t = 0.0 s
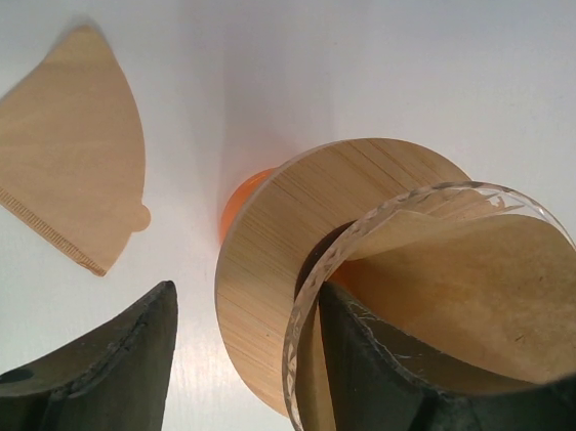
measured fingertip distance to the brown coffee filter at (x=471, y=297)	73 millimetres.
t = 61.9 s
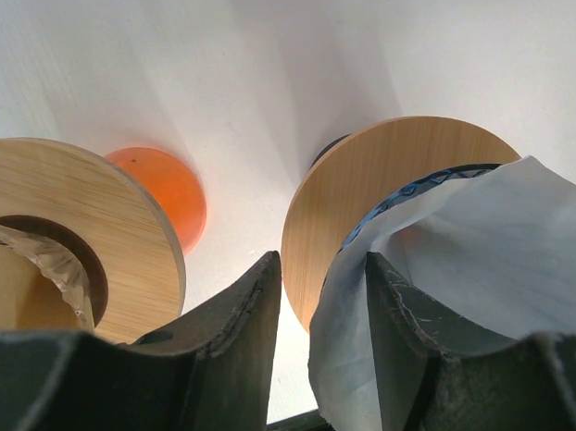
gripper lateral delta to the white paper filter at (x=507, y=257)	Right by 67 millimetres.
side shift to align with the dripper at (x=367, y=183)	Right by 19 millimetres.
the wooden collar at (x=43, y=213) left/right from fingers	Left by 110 millimetres.
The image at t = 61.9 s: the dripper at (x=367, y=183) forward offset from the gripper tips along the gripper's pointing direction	36 millimetres.
